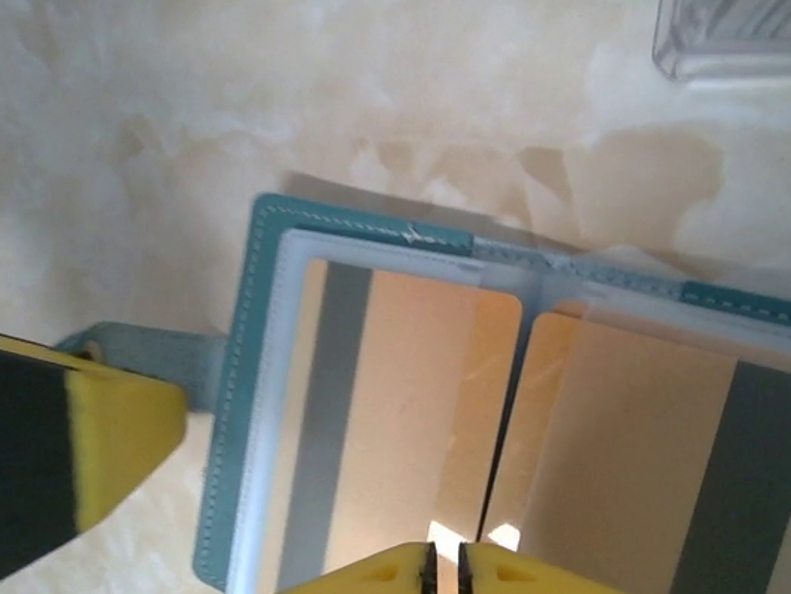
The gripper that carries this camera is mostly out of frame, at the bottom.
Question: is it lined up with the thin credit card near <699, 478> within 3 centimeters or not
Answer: No

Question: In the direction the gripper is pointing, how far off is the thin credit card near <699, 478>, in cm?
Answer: 0.8 centimeters

